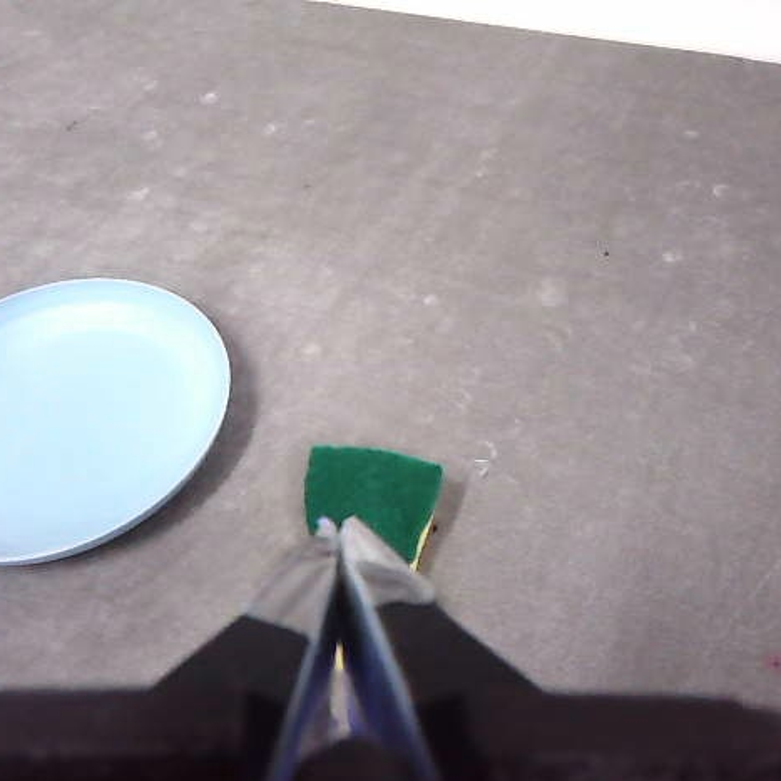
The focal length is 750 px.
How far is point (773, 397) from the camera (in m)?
0.42
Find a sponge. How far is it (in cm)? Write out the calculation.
Location: (388, 489)
Endpoints: (306, 479), (431, 516)
Size in the image = √((431 − 306)² + (516 − 479)²) = 130 px
Physical size ≈ 6.4 cm
Depth = focal length × physical size / size in the image = 750 × 6.4 / 130 = 36.9 cm
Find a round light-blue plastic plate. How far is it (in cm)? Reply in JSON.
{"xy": [51, 418], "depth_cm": 43.9}
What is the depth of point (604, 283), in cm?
48.5
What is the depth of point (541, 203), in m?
0.54
